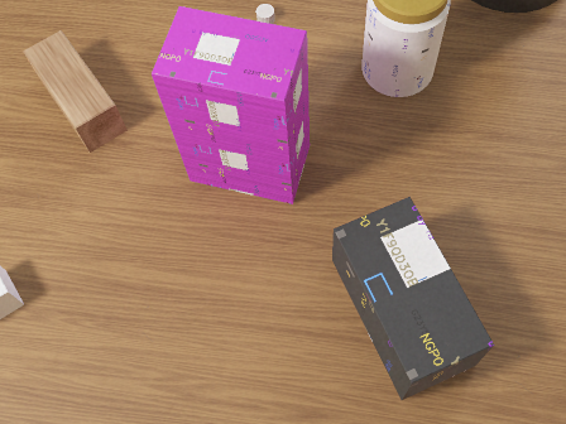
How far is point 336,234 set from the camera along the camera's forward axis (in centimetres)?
57.8

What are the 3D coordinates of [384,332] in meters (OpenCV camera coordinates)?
(0.076, 0.090, 0.549)

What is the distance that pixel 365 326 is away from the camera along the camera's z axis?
61.6cm

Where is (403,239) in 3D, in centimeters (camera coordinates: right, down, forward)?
(9.5, 2.1, 57.3)

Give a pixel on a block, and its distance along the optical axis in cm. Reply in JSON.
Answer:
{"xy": [76, 91], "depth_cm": 67.4}

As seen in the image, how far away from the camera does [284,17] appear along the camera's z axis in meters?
0.76

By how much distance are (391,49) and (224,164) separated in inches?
7.04

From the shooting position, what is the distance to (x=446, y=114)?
702 millimetres

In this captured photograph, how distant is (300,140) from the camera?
0.62 metres

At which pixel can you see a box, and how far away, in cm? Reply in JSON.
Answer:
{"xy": [408, 298], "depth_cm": 55.4}

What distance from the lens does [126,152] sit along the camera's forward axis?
0.70 meters

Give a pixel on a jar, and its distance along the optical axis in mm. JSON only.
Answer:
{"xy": [404, 24], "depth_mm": 611}

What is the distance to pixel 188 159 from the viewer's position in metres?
0.64

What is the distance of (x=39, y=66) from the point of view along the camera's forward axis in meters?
0.69
